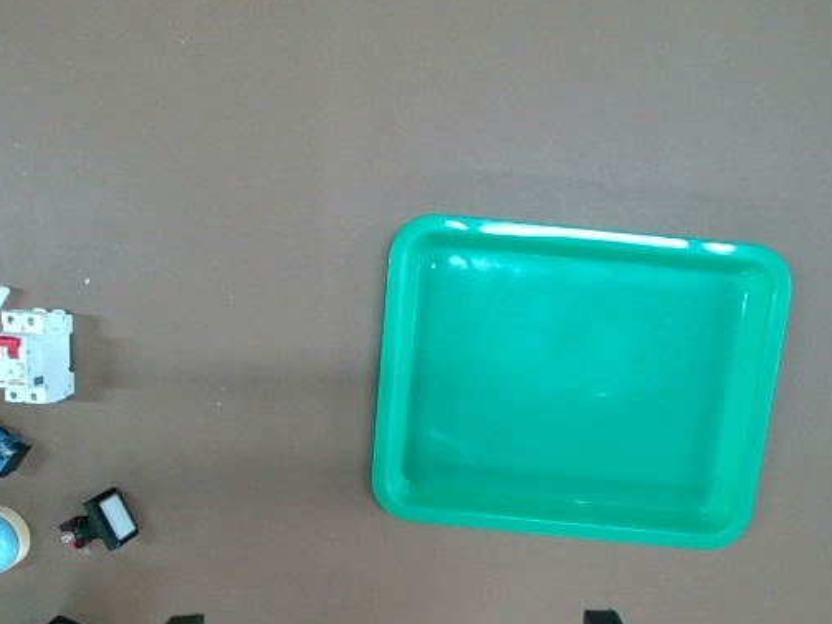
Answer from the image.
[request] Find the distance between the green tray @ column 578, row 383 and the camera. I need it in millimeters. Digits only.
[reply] 568
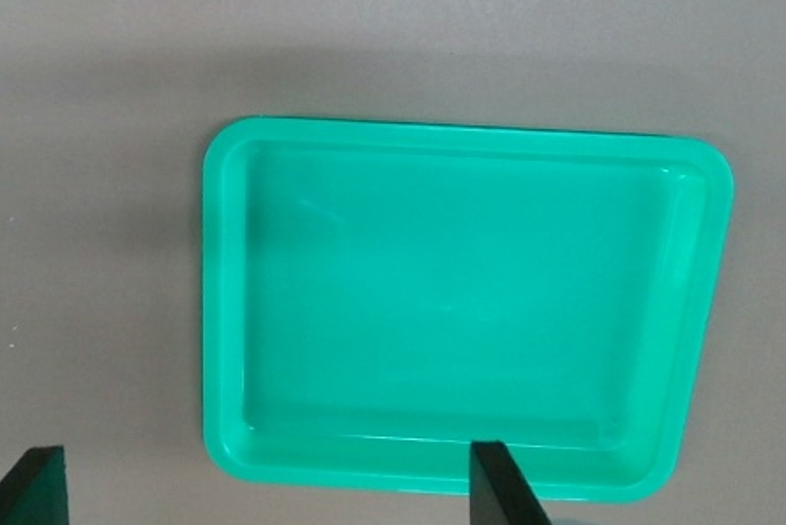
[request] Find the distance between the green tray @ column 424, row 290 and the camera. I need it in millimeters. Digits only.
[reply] 477
